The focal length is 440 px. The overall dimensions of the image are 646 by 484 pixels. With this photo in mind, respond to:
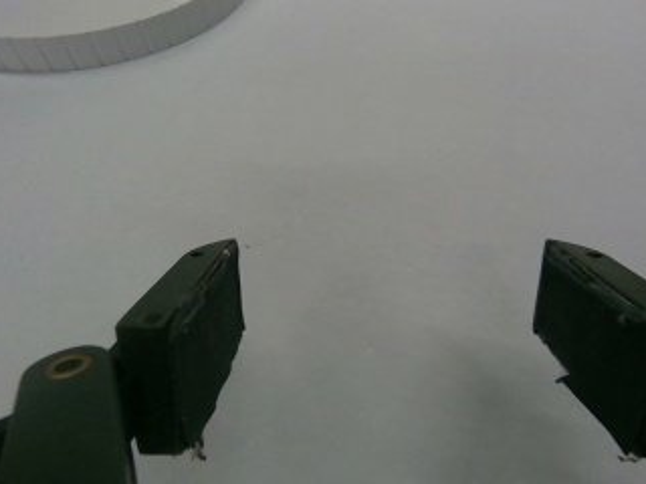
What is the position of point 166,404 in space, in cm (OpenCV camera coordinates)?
(-2.1, 2.2, 6.2)

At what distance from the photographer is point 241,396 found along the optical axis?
4.64 inches

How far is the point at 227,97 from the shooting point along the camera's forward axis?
18.4 cm

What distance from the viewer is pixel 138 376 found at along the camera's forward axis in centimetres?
6.1

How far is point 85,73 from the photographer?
194 millimetres

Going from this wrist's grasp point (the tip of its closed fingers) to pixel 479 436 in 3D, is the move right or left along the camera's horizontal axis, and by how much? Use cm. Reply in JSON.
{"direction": "right", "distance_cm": 2.4}

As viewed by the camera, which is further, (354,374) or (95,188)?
(95,188)

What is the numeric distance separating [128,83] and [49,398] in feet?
0.548

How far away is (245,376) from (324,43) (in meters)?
0.155

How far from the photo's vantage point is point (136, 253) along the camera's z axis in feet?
0.470

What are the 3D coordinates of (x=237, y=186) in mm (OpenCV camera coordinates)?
(-30, -20, 157)

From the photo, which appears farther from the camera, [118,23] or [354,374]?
[118,23]

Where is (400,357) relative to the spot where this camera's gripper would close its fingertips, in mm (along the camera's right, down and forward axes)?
(6, 26, 11)

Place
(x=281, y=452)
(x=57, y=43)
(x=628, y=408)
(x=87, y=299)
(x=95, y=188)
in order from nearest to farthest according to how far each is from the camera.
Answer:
(x=628, y=408), (x=281, y=452), (x=87, y=299), (x=95, y=188), (x=57, y=43)

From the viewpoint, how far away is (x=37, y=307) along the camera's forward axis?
0.439ft

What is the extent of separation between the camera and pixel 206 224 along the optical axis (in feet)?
0.488

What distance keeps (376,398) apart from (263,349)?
0.112 ft

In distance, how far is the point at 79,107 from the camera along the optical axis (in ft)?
0.596

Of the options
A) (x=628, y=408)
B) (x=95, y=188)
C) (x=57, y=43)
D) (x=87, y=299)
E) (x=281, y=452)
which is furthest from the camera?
(x=57, y=43)

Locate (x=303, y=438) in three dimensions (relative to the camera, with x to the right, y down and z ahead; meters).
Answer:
(-0.005, 0.050, 0.112)

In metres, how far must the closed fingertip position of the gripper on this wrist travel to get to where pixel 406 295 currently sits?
0.025

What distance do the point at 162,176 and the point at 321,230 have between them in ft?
0.204

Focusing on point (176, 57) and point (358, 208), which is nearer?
point (358, 208)

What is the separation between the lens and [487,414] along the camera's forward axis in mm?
113

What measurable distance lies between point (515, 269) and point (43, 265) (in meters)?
0.149

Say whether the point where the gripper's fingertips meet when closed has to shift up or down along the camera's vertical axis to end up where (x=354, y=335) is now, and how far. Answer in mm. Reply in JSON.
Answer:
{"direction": "down", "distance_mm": 21}
